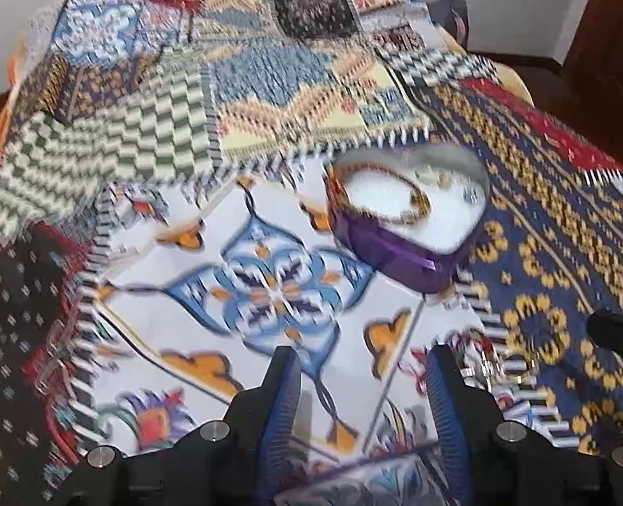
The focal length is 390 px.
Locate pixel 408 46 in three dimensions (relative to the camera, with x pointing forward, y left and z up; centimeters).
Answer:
(59.9, -15.8, 36.0)

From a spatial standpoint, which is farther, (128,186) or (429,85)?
(429,85)

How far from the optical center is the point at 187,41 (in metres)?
0.501

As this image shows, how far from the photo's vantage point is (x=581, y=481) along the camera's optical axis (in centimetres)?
5.4

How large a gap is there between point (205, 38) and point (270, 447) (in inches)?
22.88

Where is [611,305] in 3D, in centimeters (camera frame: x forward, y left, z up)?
(18.7, -18.1, -3.2)

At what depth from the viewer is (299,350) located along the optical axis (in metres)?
0.179

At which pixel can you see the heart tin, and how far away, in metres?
(415, 221), 0.207 metres

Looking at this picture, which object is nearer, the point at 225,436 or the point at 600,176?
the point at 225,436

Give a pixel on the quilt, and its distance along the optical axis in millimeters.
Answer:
(249, 115), 302 millimeters

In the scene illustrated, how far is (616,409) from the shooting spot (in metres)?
0.149

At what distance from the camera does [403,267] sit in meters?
0.205

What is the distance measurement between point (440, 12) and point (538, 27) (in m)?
0.862

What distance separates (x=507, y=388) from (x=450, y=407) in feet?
0.351

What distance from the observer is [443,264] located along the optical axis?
189 mm

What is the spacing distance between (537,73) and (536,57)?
0.331ft

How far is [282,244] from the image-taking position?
23.6cm

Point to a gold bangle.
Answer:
(389, 195)

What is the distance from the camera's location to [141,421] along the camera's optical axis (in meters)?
0.135
